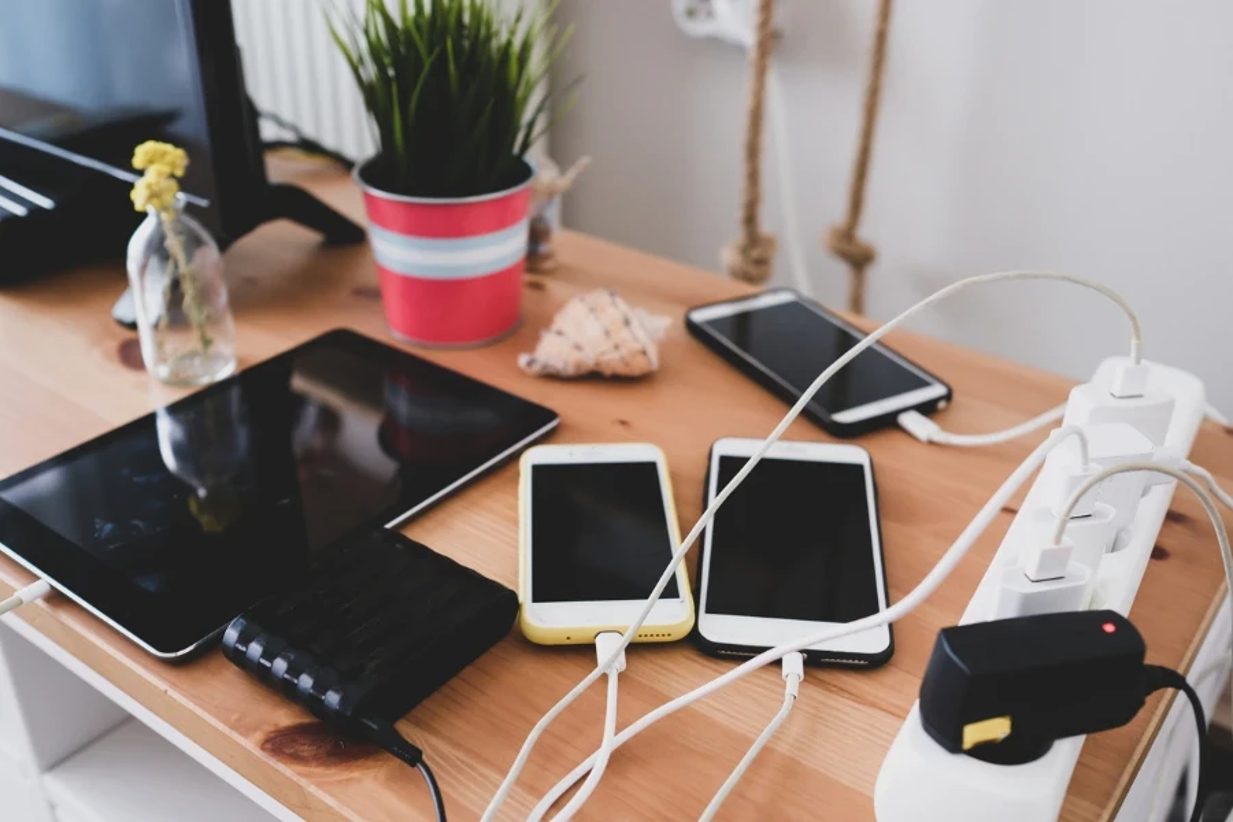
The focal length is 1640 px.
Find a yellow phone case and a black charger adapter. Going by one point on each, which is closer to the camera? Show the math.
Yellow phone case: pixel (588, 630), depth ≈ 69.0 cm
Black charger adapter: pixel (1033, 682), depth ≈ 57.4 cm
Comparison: 57.4 < 69.0
Closer to the camera: black charger adapter
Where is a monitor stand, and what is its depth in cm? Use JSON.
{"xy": [270, 213], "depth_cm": 101.1}
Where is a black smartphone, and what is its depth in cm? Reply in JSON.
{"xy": [803, 354], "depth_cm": 90.8}
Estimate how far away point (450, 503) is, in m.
0.785
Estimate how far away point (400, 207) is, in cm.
87.8
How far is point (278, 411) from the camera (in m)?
0.855
